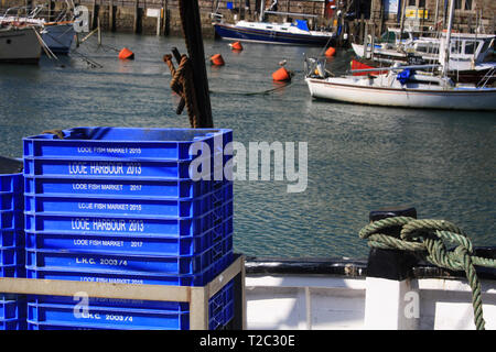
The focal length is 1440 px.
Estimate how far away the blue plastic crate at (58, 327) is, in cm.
680.0
